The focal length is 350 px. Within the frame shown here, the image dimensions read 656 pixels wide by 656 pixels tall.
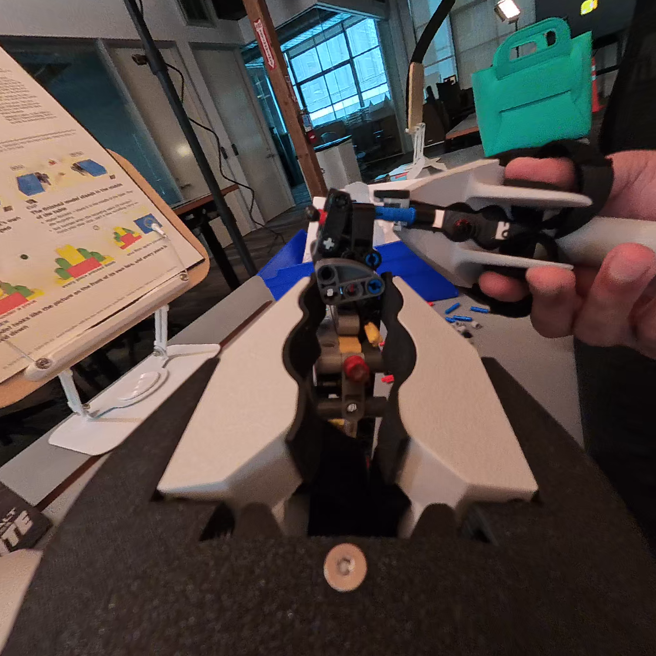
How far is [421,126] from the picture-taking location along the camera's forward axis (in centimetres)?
144.4

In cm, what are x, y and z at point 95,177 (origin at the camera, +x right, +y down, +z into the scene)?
(-31.2, -20.6, 49.8)

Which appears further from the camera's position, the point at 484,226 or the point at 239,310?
the point at 239,310

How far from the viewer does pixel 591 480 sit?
2.45 inches

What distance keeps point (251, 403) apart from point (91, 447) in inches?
19.43

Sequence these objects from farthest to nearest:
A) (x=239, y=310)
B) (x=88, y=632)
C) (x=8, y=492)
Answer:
1. (x=239, y=310)
2. (x=8, y=492)
3. (x=88, y=632)

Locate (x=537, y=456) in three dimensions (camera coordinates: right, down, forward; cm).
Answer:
(4.2, 2.5, 6.7)

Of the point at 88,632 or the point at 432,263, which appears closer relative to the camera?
the point at 88,632

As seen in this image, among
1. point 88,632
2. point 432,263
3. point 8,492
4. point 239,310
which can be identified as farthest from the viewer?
point 239,310

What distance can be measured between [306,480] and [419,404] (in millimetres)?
30

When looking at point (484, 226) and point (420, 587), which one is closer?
point (420, 587)

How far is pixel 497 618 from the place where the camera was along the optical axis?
0.144 ft

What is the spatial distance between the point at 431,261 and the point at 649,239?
0.101 m

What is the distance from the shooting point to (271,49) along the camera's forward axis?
3.864 m

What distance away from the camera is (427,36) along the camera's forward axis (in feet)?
4.143

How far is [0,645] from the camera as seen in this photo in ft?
0.857

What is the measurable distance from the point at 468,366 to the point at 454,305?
0.386 metres

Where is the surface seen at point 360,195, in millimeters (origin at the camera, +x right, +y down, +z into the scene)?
(41, -153, 401)

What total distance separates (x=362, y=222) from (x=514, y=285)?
86 millimetres

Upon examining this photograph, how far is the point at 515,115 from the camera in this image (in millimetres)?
1009

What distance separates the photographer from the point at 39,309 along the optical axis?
16.10 inches

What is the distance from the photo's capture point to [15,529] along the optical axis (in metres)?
0.349

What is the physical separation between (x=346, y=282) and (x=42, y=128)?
57.1cm
